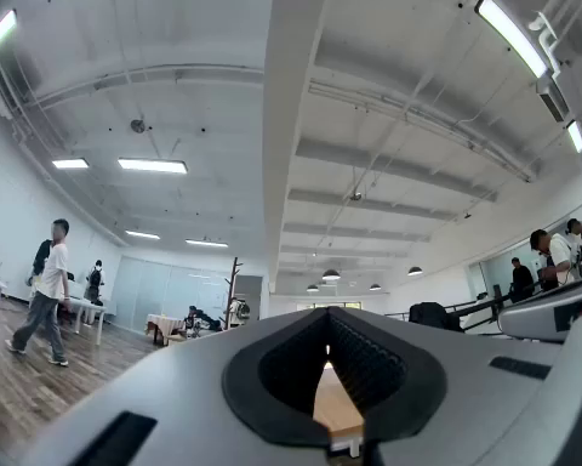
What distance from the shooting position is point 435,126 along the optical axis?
1.936 metres

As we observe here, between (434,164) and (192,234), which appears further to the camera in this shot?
(192,234)

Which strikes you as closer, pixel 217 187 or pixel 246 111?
pixel 246 111

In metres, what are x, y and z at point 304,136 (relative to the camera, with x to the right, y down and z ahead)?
(0.191, -1.609, 2.823)

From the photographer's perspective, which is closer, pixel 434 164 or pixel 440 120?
pixel 440 120

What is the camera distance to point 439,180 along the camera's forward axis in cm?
314.9

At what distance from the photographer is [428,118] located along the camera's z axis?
1.793 m

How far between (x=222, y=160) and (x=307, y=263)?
4843mm

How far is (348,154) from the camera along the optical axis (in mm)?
3021

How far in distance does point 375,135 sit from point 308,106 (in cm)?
120.5

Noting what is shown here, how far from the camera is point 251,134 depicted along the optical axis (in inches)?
113.91

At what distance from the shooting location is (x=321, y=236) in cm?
612.4

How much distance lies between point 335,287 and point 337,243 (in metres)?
1.783

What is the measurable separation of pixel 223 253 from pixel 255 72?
5722 mm

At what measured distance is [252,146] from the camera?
314.0cm

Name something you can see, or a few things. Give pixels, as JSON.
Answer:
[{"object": "tabletop", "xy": [335, 405]}]

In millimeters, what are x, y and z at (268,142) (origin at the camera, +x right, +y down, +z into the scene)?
(-163, -593, 1143)

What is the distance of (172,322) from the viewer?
4.673m
